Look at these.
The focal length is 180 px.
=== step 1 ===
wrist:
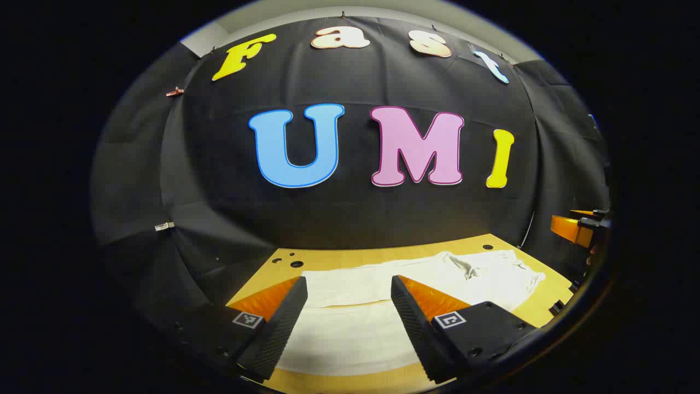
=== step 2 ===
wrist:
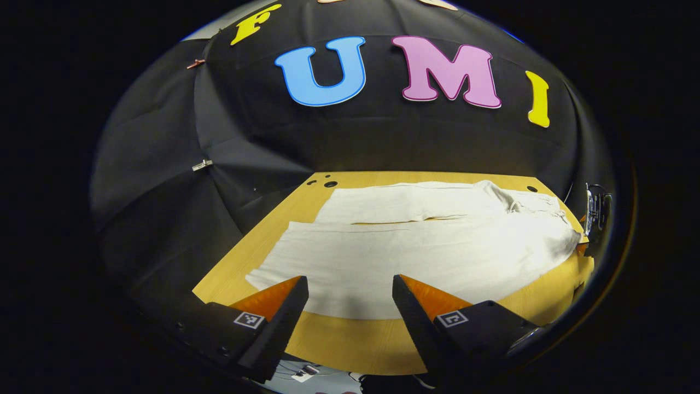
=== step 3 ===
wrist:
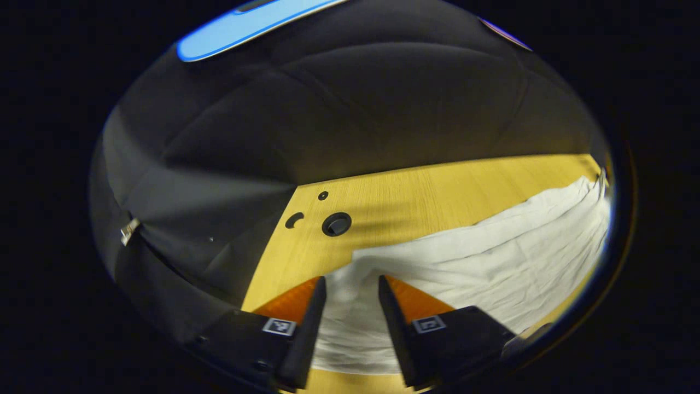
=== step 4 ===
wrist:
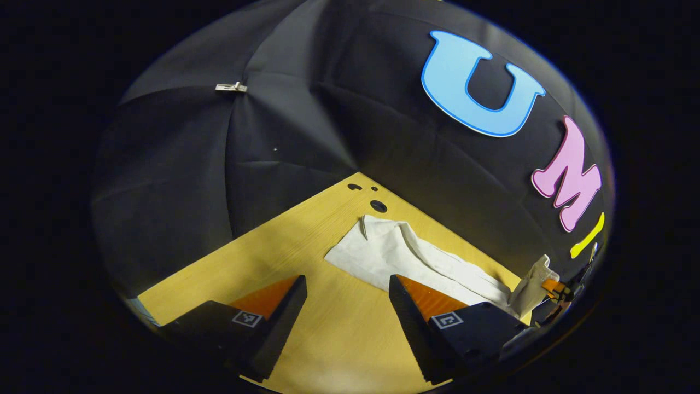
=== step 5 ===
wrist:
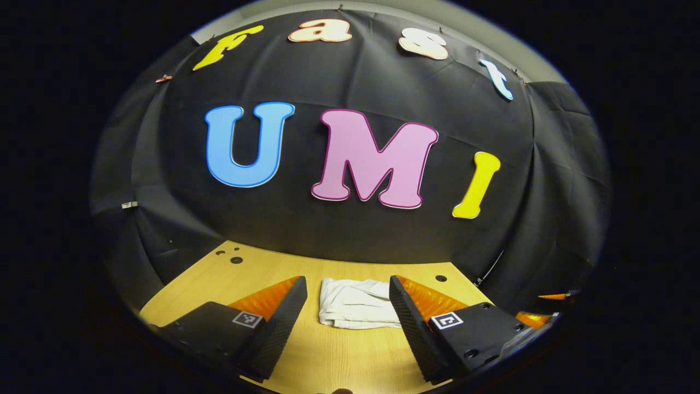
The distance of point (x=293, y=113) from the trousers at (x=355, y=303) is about 65.0 cm.
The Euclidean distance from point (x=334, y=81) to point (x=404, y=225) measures 56.9 cm.
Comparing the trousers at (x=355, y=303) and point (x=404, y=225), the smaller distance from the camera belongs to the trousers at (x=355, y=303).
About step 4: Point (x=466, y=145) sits 33.7 cm from the camera.
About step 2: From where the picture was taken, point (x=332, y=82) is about 42.7 cm away.
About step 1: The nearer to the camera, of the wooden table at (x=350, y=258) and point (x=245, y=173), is point (x=245, y=173).
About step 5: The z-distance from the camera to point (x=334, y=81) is 39.0 cm.
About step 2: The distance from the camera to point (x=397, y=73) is 35.9 cm.
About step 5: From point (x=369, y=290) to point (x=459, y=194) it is 48.4 cm.
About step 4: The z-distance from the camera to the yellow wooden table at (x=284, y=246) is 27.7 cm.
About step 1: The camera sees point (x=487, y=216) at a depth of 59.4 cm.
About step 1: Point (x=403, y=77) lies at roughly 40.8 cm from the camera.
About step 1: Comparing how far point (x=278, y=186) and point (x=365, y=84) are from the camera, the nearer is point (x=365, y=84).
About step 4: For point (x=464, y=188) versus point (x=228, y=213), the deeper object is point (x=228, y=213).
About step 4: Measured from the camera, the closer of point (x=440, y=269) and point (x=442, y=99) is point (x=442, y=99).
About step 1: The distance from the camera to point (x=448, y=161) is 50.5 cm.
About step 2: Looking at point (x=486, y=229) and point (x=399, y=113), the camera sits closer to point (x=486, y=229).
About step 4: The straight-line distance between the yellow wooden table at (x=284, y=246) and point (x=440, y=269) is 35.4 cm.
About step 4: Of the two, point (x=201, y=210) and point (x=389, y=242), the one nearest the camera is point (x=389, y=242).
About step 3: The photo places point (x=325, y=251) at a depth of 25.3 cm.
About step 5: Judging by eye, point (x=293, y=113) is 42.0 cm from the camera.
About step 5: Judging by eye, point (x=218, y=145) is 43.0 cm from the camera.
